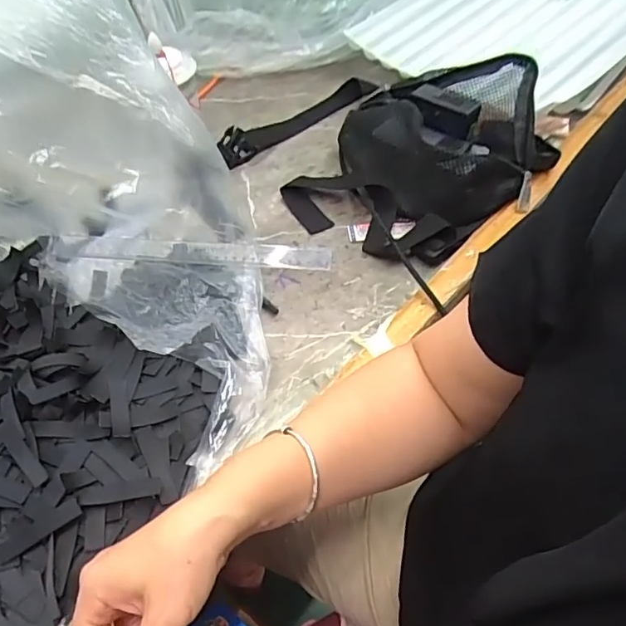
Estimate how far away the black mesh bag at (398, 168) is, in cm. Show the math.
Edge pixels: (218, 141), (444, 313)
True span ≈ 33.4 cm
Span in the image = √((444 − 218)² + (313 − 141)²) = 284 px
Focal length ≈ 520 px
Depth = focal length × true span ÷ span in the image = 520 × 33.4 ÷ 284 = 61.2 cm
